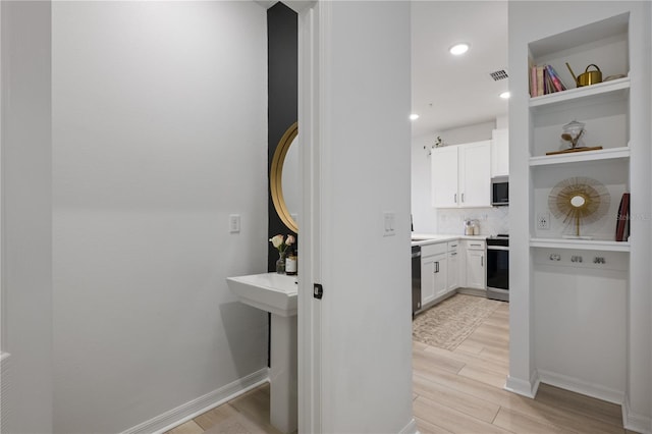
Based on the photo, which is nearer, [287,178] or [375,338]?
[375,338]

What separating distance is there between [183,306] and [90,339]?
0.49 metres

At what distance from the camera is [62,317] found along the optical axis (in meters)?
1.55

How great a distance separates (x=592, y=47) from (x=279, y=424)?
127 inches

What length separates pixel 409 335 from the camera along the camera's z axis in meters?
1.78

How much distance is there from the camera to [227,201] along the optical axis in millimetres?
2230

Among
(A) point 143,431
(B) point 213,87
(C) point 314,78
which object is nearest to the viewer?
(C) point 314,78

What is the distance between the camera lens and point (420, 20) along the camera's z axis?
8.87 feet

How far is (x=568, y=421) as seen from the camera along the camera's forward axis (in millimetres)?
1930

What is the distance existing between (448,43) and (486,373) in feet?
9.65

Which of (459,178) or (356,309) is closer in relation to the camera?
(356,309)

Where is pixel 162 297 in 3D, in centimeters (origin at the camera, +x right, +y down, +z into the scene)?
(-98, 49, 191)

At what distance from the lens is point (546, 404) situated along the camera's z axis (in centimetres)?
210

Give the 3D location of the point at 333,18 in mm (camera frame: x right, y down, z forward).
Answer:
(31, -806, 1293)

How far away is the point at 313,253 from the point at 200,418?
1519 mm

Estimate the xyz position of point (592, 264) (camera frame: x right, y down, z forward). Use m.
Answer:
(1.85, 0.33, 2.20)

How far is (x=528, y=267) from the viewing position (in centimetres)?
222

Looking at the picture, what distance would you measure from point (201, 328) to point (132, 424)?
59 cm

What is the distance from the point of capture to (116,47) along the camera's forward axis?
1720mm

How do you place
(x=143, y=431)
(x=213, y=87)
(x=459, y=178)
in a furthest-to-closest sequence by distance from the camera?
(x=459, y=178)
(x=213, y=87)
(x=143, y=431)

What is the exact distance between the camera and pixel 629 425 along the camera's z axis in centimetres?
186

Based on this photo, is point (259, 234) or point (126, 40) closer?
point (126, 40)

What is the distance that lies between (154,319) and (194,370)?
0.45 meters
